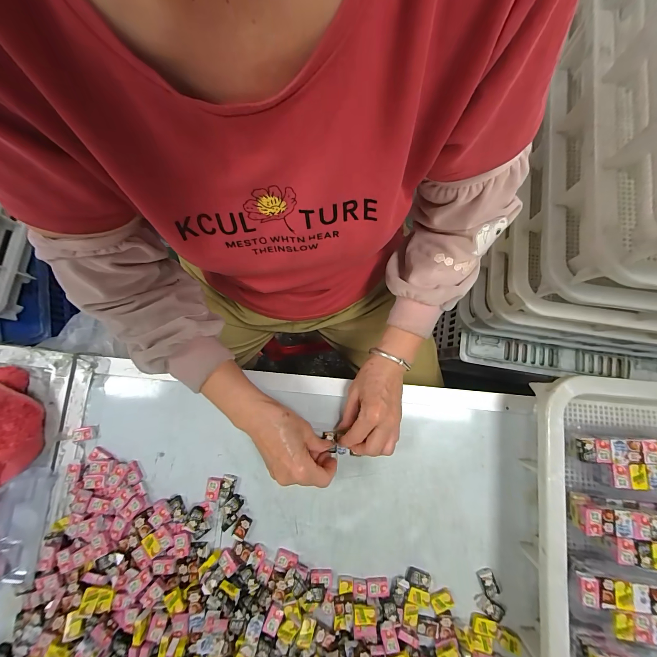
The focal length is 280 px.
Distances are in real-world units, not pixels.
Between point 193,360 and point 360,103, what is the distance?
0.902 ft

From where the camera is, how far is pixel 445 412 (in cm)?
38.8

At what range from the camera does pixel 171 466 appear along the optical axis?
38.4cm

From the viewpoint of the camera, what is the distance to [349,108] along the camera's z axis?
16.8 centimetres

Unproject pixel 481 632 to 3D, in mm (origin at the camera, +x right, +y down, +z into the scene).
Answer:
(185, 367, 342)

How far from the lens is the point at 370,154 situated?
0.19 meters

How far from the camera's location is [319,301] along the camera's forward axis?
0.41m

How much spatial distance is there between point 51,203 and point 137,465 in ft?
1.09

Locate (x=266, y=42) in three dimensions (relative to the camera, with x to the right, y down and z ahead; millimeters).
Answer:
(-29, -136, 135)

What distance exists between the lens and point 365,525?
368mm

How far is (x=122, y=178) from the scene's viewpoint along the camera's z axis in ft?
0.61

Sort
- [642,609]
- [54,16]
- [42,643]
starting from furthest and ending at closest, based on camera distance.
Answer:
[42,643], [642,609], [54,16]

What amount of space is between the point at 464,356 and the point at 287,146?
0.58 meters

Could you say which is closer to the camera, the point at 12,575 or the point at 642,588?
the point at 642,588

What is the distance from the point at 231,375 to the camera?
314mm

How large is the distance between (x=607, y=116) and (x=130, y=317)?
52.1cm

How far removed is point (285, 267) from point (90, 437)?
1.193ft

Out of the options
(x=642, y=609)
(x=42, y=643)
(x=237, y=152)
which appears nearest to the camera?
(x=237, y=152)

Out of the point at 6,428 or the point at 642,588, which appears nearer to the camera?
the point at 642,588

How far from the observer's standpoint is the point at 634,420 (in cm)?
34.5

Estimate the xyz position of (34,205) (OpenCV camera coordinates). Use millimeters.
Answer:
(-210, -88, 202)

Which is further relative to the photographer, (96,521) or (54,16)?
(96,521)

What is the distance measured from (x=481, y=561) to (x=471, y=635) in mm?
80
